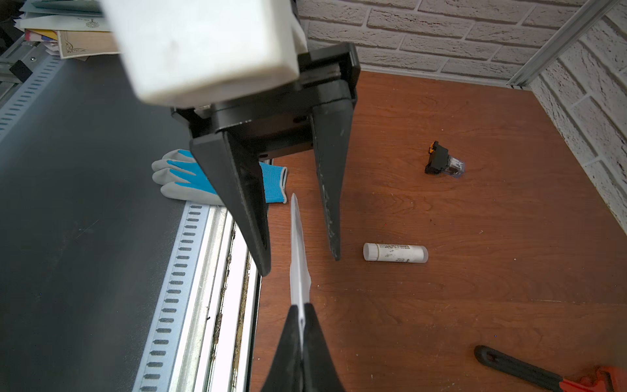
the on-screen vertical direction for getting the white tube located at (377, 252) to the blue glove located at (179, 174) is up
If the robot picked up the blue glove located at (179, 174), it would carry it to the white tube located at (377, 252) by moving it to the right in the frame.
